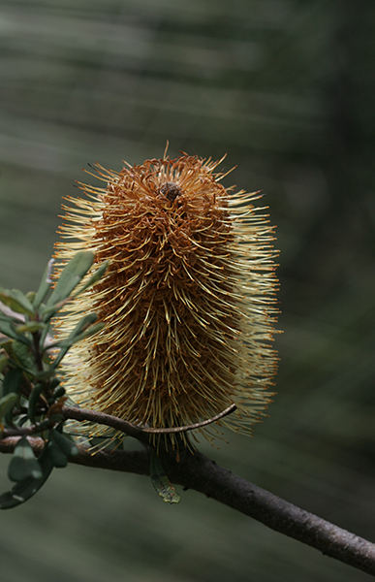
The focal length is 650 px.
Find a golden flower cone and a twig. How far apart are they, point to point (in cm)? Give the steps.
Golden flower cone: at (172, 296), depth: about 25.4 cm
Twig: at (136, 428), depth: about 23.8 cm
Gap across the image: about 5.0 cm
Depth gap = 25.4 - 23.8 = 1.6 cm
Straight-line distance = sqrt(gap across the image^2 + depth gap^2) = sqrt(5.0^2 + 1.6^2) = 5.2 cm
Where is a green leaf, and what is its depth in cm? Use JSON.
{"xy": [71, 276], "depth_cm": 19.7}
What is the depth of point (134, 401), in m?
0.256
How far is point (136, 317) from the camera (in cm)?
25.4
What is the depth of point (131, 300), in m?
0.252
